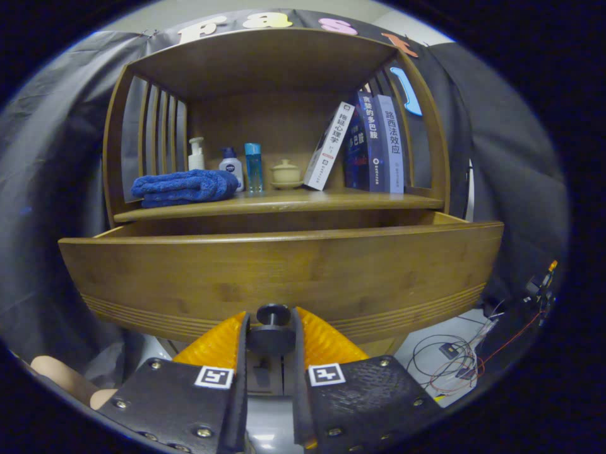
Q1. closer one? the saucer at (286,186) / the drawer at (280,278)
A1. The drawer.

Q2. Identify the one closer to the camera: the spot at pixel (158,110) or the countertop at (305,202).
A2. The countertop at (305,202).

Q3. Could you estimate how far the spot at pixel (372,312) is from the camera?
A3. 6.4 in.

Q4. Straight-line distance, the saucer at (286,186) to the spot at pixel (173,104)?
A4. 17.0 in.

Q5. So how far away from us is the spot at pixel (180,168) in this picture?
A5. 19.1 in.

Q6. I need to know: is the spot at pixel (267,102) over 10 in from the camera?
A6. Yes.

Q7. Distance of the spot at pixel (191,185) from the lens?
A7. 11.2 in.

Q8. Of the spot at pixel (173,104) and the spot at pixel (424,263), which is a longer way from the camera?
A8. The spot at pixel (173,104).

